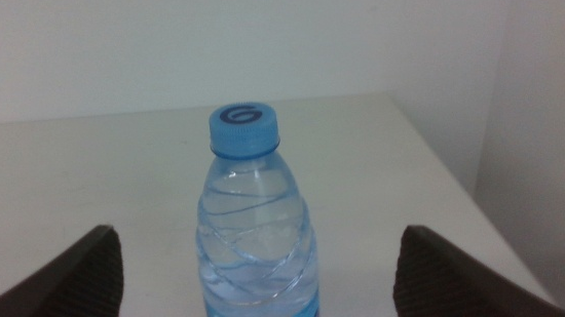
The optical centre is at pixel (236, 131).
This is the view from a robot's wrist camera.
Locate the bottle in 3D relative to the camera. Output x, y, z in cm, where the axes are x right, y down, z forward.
(1.2, 6.6, 21.7)
